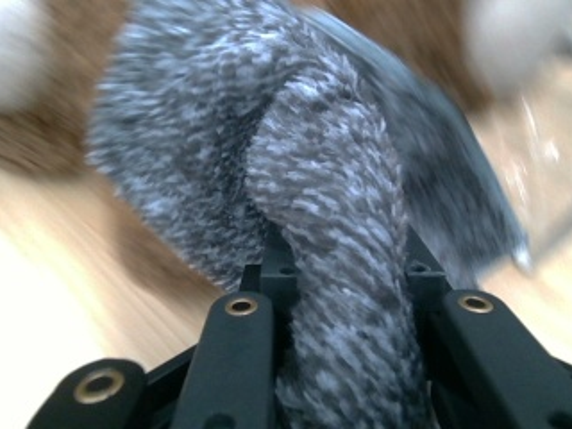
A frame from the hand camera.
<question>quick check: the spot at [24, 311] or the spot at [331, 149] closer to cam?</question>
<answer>Looks like the spot at [331, 149].</answer>
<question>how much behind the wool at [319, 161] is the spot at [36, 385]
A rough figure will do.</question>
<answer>It's 87 millimeters farther away.</answer>
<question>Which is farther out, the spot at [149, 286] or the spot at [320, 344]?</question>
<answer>The spot at [149, 286] sits farther back.</answer>
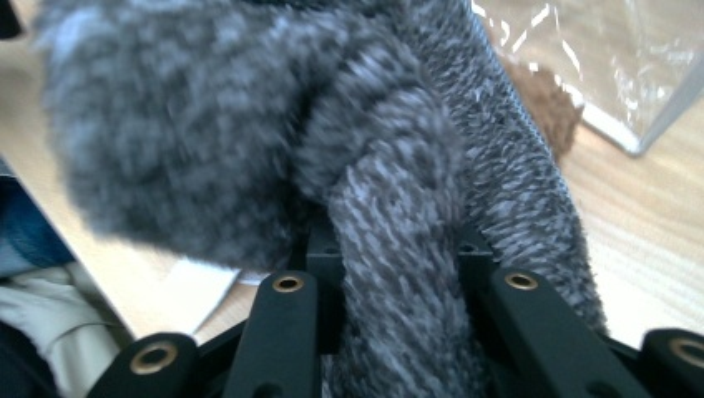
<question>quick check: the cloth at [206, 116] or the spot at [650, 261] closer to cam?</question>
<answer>Looks like the cloth at [206, 116].</answer>
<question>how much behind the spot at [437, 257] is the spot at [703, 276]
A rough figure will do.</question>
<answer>It's 113 millimeters farther away.</answer>
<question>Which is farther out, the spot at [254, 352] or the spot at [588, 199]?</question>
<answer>The spot at [588, 199] sits farther back.</answer>
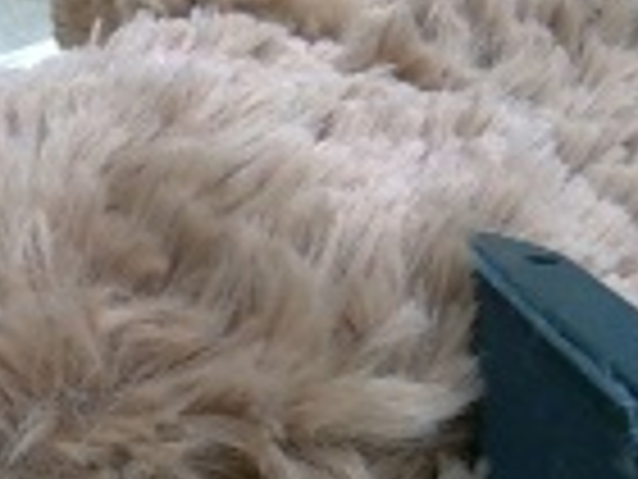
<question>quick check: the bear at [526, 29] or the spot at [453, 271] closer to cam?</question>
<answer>Looks like the spot at [453, 271].</answer>
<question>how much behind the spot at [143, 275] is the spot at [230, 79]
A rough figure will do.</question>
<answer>It's 25 millimeters farther away.</answer>
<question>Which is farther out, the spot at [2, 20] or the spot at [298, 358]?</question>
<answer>The spot at [2, 20] sits farther back.</answer>
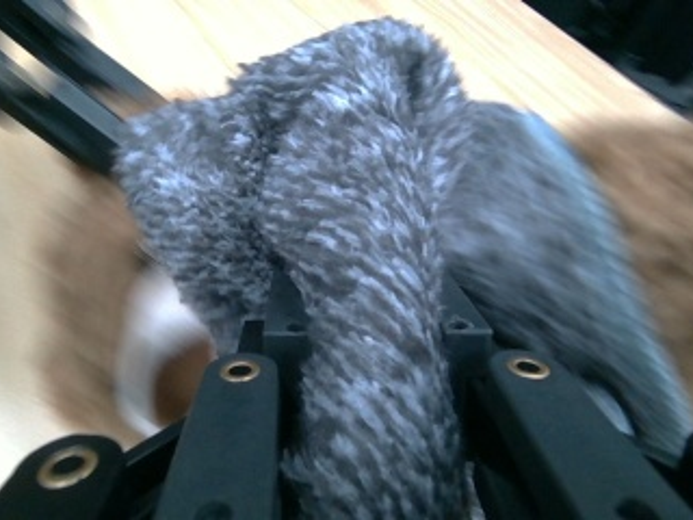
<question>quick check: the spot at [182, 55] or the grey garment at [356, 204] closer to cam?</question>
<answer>Looks like the grey garment at [356, 204].</answer>
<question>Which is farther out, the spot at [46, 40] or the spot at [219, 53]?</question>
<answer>The spot at [219, 53] sits farther back.</answer>
